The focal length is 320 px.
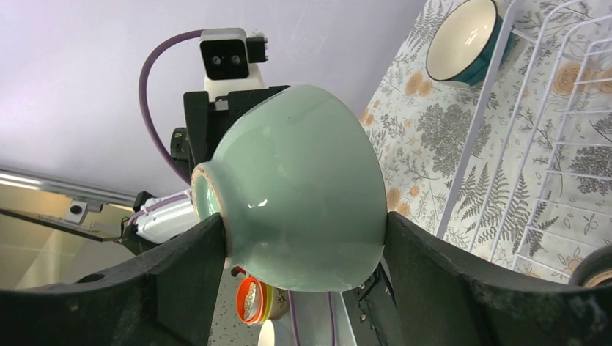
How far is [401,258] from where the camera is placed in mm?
118

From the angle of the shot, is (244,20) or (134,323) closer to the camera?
(134,323)

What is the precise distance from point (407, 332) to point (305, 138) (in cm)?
8.2

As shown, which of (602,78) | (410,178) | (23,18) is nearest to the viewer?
(602,78)

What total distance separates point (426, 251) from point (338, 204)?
0.044 m

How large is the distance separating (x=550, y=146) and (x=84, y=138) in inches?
34.56

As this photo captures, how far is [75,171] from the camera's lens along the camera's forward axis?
0.780 meters

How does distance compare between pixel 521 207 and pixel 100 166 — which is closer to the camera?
pixel 521 207

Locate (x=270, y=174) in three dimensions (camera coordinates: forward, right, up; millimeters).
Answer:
(130, -15, 0)

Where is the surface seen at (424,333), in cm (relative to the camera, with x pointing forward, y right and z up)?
(9.4, 3.6, -4.8)

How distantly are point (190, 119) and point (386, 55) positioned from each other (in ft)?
1.908

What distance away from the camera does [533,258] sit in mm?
325

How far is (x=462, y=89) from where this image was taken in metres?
0.479

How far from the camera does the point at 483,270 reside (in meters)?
0.075

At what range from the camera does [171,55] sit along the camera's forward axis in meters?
0.656

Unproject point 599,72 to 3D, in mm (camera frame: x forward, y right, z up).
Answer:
(315, 295, 101)

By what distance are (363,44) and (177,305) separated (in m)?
0.715

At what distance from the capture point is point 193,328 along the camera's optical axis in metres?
0.099

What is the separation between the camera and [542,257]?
31.8 centimetres

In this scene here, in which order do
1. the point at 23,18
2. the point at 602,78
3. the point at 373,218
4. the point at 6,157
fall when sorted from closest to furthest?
the point at 373,218 < the point at 602,78 < the point at 23,18 < the point at 6,157

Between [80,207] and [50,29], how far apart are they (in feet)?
1.385

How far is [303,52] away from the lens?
695mm

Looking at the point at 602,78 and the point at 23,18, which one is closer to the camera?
the point at 602,78
